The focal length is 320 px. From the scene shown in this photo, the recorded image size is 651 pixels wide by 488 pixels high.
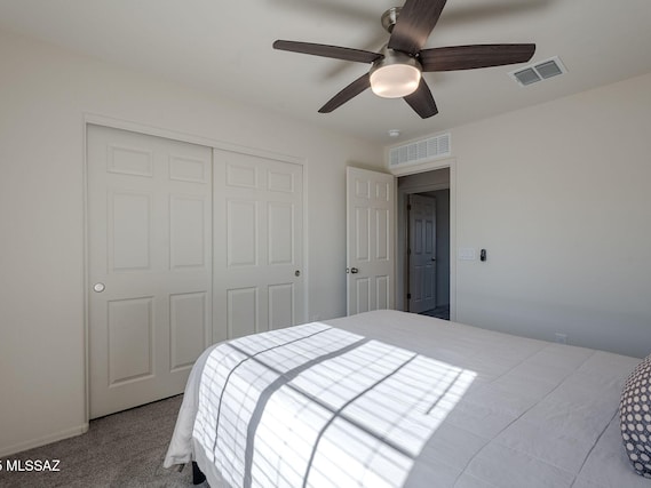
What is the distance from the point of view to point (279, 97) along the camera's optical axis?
2.73 m

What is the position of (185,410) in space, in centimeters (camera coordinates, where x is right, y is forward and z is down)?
(-68, 153, 81)

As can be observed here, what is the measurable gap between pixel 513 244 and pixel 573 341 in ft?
3.11

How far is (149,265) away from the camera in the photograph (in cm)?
245

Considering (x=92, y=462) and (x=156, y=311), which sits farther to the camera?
(x=156, y=311)

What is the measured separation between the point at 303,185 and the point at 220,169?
2.92 feet

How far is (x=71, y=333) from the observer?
2.07 metres

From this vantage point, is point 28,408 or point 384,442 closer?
point 384,442

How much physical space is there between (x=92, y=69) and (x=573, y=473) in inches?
123

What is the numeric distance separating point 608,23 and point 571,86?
80cm

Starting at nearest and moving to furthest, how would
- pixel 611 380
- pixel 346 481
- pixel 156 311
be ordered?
pixel 346 481, pixel 611 380, pixel 156 311

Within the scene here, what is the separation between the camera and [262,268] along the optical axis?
9.96 ft

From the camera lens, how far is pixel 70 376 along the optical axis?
6.75ft

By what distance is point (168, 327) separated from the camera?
255 centimetres

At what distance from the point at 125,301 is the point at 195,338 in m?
0.63

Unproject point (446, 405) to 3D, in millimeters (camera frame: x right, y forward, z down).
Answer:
(394, 1026, 525)

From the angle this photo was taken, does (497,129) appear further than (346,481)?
Yes

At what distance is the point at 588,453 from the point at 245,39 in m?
2.43

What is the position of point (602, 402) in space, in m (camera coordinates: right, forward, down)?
(0.92, 1.05, 0.53)

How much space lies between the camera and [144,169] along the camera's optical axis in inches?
96.0

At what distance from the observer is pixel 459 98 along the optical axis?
2742 mm

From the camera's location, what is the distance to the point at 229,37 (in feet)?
6.33

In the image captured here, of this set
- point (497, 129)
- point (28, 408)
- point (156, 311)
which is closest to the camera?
point (28, 408)
